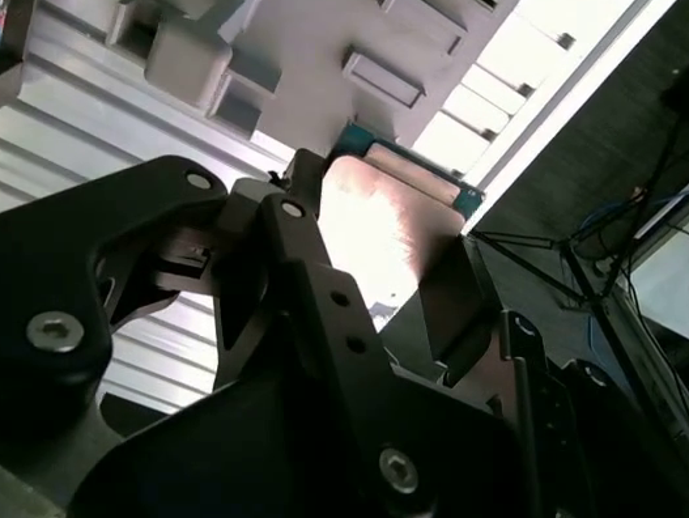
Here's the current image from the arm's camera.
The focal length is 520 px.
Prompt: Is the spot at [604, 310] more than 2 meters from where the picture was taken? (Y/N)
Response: N.

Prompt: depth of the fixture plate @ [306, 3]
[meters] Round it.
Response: 0.32 meters.

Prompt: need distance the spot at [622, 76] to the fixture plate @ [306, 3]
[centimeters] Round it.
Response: 110 centimeters.

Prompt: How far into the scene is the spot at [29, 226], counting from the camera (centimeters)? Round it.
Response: 8 centimeters.

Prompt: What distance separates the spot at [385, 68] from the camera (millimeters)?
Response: 342 millimeters.

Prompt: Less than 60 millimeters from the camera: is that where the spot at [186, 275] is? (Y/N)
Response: N.

